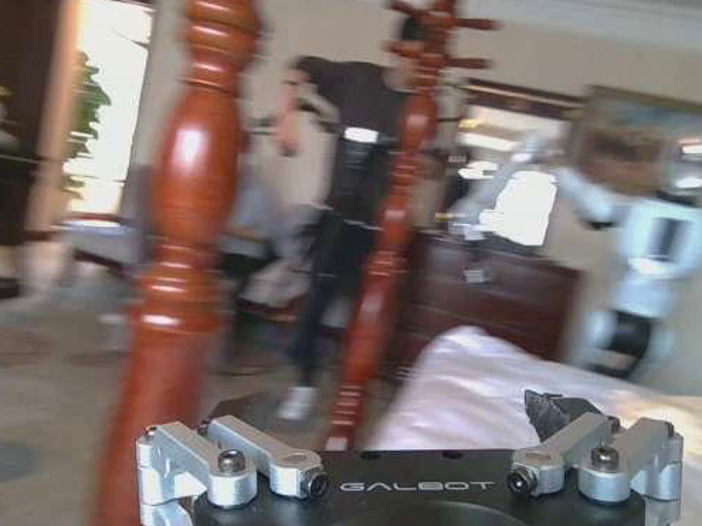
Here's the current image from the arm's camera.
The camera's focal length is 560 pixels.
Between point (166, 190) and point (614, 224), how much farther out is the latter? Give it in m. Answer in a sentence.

Seen from the camera, point (614, 224) lies further off than point (166, 190) by about 1.35 m.

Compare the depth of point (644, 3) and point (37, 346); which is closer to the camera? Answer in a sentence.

Of point (644, 3) and point (37, 346), the shallower in depth is point (37, 346).

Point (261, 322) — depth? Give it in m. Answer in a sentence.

In this image, the depth of point (261, 322) is roughly 3.61 m.

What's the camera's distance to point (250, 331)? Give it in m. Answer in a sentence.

The picture puts point (250, 331) at a depth of 3.62 m.

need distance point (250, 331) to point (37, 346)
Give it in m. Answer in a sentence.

The direct distance between point (250, 331) and point (37, 346) works out to 1.32 m.

